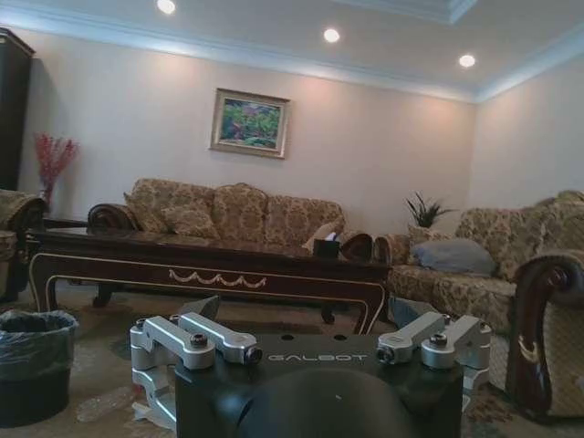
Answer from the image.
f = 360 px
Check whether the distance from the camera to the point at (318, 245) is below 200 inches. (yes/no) Yes
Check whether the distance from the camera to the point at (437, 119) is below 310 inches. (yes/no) Yes
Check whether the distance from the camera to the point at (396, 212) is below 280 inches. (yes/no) Yes
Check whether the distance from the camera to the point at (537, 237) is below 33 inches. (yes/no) No
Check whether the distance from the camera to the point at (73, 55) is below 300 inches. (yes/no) Yes
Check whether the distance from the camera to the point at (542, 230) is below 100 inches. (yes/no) Yes
